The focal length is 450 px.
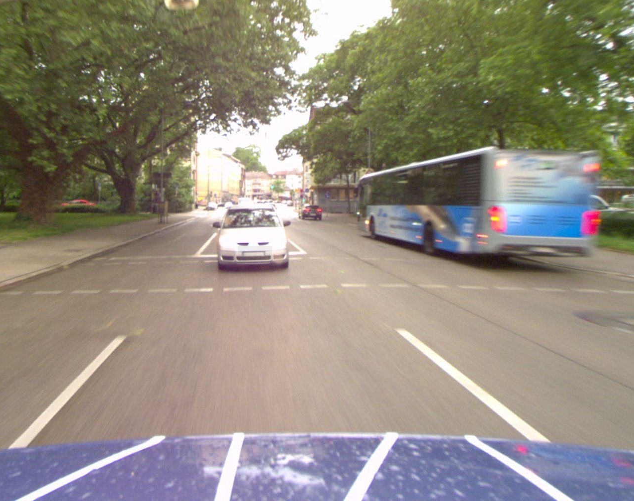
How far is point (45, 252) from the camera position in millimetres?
13230

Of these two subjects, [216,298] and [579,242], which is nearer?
[216,298]

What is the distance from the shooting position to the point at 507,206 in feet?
35.2

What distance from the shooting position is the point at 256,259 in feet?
32.6

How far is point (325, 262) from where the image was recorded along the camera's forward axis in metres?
12.5

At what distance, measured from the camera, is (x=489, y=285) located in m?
10.1

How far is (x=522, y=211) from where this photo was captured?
10.8m

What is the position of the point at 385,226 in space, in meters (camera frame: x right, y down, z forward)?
(2.49, -1.01, 18.70)

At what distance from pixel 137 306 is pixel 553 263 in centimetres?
952

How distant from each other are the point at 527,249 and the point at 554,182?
1.55 metres

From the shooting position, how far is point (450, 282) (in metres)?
10.3

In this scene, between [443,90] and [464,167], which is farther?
[443,90]

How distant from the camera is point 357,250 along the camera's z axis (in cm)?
1639

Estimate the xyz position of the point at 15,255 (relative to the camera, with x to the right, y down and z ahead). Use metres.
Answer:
(-9.07, 0.21, 12.27)

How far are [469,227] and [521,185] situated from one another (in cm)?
174

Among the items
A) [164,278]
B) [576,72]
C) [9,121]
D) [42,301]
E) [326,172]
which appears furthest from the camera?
[326,172]

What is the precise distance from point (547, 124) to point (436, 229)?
46.7 ft

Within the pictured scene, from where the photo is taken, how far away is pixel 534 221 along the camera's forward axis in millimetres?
10832

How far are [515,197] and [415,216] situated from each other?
499cm

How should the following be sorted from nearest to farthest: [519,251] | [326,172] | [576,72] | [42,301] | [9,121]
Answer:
1. [42,301]
2. [519,251]
3. [576,72]
4. [9,121]
5. [326,172]

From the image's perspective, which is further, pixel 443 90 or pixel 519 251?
pixel 443 90

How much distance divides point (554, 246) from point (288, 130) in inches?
1624

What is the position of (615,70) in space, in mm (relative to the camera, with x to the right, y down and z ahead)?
(10789, -6749, 18422)
